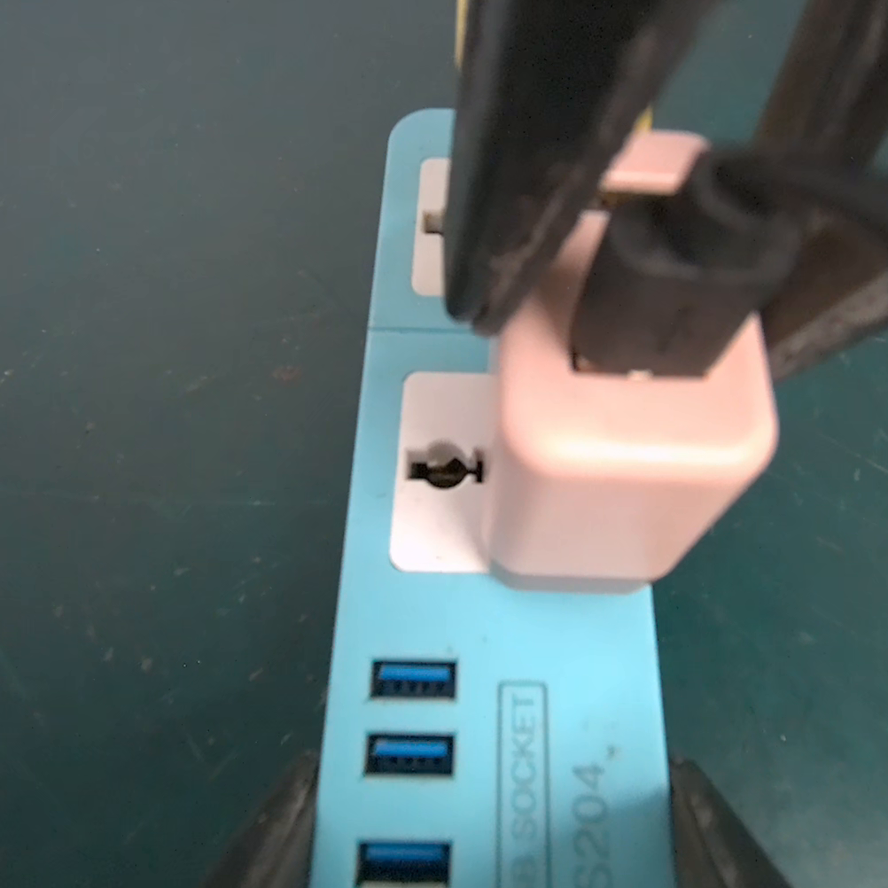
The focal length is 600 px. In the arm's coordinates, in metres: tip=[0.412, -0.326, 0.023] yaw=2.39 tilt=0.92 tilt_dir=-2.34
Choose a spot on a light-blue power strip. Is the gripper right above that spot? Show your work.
Light-blue power strip: at (482, 769)
Where the gripper would land: (496, 796)
Error right in the picture ≈ -0.003 m
Error up in the picture ≈ 0.003 m
Picture right, in the arm's axes = (cos(yaw), sin(yaw)) = (cos(2.39), sin(2.39)) = (-0.731, 0.683)
Picture up, in the arm's axes = (-sin(yaw), cos(yaw)) = (-0.683, -0.731)
Move = error right × picture right + error up × picture up = -0.003 × (-0.731, 0.683) + 0.003 × (-0.683, -0.731) = (0.000, -0.004) m
Goal = tip + move = (0.412, -0.326) + (0.000, -0.004) = (0.412, -0.330) m
Length of the move = √(0.000² + (-0.004)²) = 0.004 m
Lined up (within 0.02 m)? 0.004 < 0.02, so yes
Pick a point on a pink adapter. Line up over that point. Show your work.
Pink adapter: at (629, 456)
Where the gripper would land: (496, 796)
Error right in the picture ≈ 0.012 m
Error up in the picture ≈ 0.031 m
Picture right, in the arm's axes = (cos(yaw), sin(yaw)) = (cos(2.39), sin(2.39)) = (-0.731, 0.683)
Picture up, in the arm's axes = (-sin(yaw), cos(yaw)) = (-0.683, -0.731)
Move = error right × picture right + error up × picture up = 0.012 × (-0.731, 0.683) + 0.031 × (-0.683, -0.731) = (-0.030, -0.014) m
Goal = tip + move = (0.412, -0.326) + (-0.030, -0.014) = (0.382, -0.340) m
Length of the move = √((-0.030)² + (-0.014)²) = 0.033 m
Lined up before moving (within 0.02 m)? 0.033 ≥ 0.02, so no
